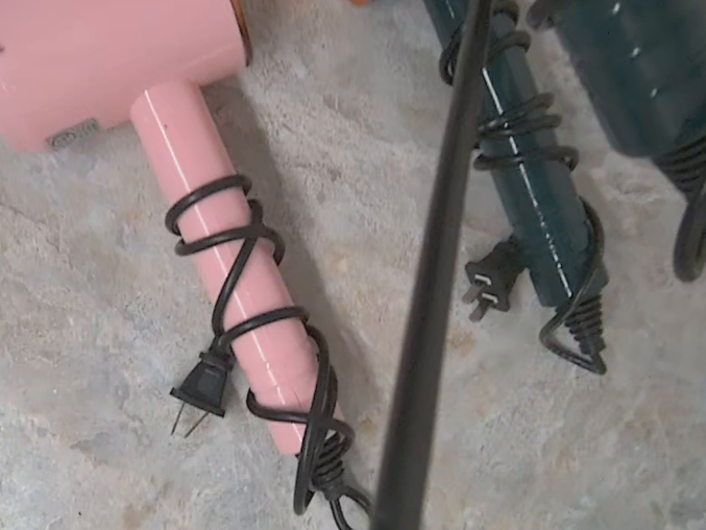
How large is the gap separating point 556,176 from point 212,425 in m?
0.201

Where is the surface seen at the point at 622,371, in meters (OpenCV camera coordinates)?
(0.143, 0.054, 0.385)

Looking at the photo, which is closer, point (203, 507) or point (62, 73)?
point (62, 73)

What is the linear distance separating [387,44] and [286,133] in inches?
2.77

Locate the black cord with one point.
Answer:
(494, 276)

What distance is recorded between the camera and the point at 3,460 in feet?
1.078

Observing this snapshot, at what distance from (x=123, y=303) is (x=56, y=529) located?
10.6cm

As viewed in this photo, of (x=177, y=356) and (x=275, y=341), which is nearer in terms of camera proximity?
(x=275, y=341)

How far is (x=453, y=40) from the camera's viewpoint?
0.329 m

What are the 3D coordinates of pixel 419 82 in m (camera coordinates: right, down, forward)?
(0.034, -0.089, 0.375)

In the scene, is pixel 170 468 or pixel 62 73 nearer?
pixel 62 73

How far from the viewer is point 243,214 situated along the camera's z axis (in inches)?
12.25

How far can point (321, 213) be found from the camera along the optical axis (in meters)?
0.362

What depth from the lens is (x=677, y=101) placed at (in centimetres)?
18.6

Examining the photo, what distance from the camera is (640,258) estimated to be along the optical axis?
0.391m

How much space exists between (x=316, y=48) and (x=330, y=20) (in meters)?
0.016

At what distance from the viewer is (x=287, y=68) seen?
364 mm

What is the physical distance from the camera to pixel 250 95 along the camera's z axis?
0.360 m
